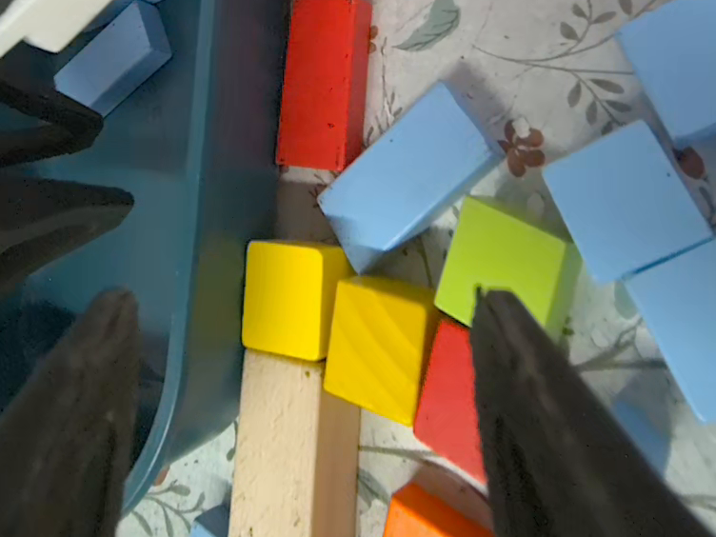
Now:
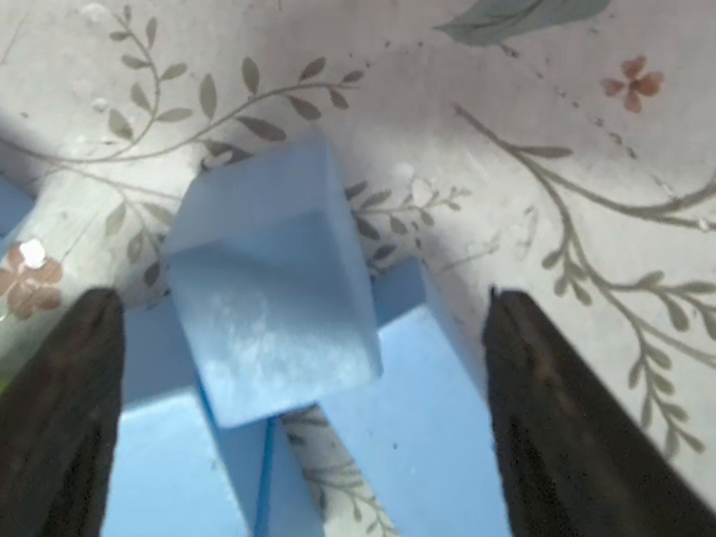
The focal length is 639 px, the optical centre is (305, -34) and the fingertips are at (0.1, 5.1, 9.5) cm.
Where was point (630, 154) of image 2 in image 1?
out of view
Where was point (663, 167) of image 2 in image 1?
out of view
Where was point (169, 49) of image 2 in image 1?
out of view
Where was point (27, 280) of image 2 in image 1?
[519, 147]
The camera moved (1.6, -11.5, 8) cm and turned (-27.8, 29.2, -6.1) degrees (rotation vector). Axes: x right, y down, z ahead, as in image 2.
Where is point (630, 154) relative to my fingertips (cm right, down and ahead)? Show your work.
In image 1: out of view, so can't triangulate
Estimated depth ≈ 13.0 cm
Right of the camera ≈ 6.6 cm
Down from the camera ≈ 3.6 cm
Offset = (right, down, depth) - fingertips = (6.6, 3.6, 13.0) - (0.1, 5.1, 9.5) = (6.5, -1.5, 3.5) cm
Between the fingers? no
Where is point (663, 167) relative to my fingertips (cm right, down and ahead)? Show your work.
In image 1: out of view, so can't triangulate
Estimated depth ≈ 13.0 cm
Right of the camera ≈ 7.3 cm
Down from the camera ≈ 3.8 cm
Offset = (right, down, depth) - fingertips = (7.3, 3.8, 13.0) - (0.1, 5.1, 9.5) = (7.2, -1.3, 3.5) cm
Between the fingers? no
